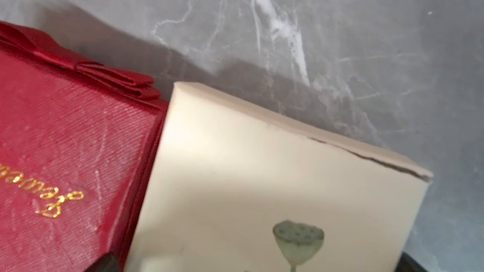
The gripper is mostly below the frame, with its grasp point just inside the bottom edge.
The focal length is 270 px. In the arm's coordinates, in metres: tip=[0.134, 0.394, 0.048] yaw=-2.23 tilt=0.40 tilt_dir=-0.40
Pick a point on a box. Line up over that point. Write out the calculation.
Box: pixel (44, 130)
Spot straight below the gripper: (263, 221)
Gap right in the image ≈ -0.076 m
Gap up in the image ≈ 0.044 m
Image right, in the arm's axes = (cos(yaw), sin(yaw)) = (cos(-2.23), sin(-2.23)) = (-0.612, -0.790)
Image up, in the arm's axes = (-sin(yaw), cos(yaw)) = (0.790, -0.612)
Move = gap right × image right + gap up × image up = -0.076 × (-0.612, -0.790) + 0.044 × (0.790, -0.612) = (0.081, 0.033) m
New position = tip + move = (0.134, 0.394) + (0.081, 0.033) = (0.215, 0.427) m
Length of the move = √(0.081² + 0.033²) = 0.087 m
Lined up before moving (within 0.02 m)? 0.087 ≥ 0.02, so no
